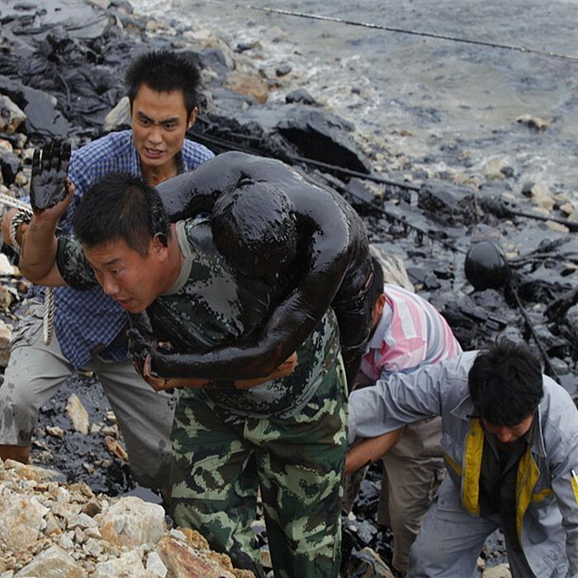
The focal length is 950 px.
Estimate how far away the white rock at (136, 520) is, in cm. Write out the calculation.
Opposite edges: (97, 521), (165, 521)
Real size: about 21.5 cm
Apparent size = 165 - 97 = 68 px
Distance from the camera = focal length * real size / apparent size = 950 * 21.5 / 68 = 300.4 cm
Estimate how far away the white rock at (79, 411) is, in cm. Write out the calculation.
Opposite edges: (69, 395), (86, 434)
Real size: about 21.5 cm
Apparent size = sqrt((86 - 69)^2 + (434 - 395)^2) = 43 px
Distance from the camera = focal length * real size / apparent size = 950 * 21.5 / 43 = 475.0 cm
